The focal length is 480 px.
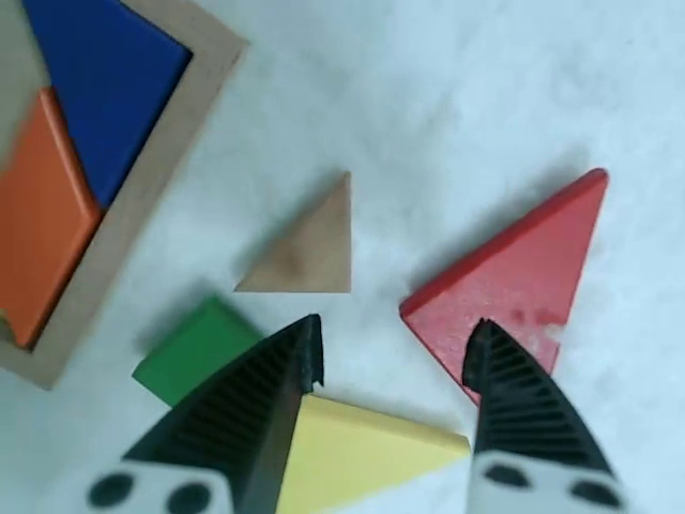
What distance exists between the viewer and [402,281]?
0.462 feet

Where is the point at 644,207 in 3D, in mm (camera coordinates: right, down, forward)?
(79, -14, 131)

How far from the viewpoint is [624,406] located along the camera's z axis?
154 millimetres

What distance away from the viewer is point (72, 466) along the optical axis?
6.67 inches

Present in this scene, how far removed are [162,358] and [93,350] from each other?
0.028 metres

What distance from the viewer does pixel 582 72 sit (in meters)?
0.120

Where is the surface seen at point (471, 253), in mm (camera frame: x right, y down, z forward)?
(33, -1, 135)

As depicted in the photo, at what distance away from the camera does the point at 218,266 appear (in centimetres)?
14.1

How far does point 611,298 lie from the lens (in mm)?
141

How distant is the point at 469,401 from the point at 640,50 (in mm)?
108

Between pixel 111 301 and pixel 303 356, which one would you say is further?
pixel 111 301

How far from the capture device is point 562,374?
15.0cm

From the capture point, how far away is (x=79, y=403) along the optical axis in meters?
0.159

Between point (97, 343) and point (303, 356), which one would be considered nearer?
point (303, 356)

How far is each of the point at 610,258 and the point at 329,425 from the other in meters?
0.096

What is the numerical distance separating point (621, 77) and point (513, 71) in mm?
27

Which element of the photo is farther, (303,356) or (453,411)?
(453,411)
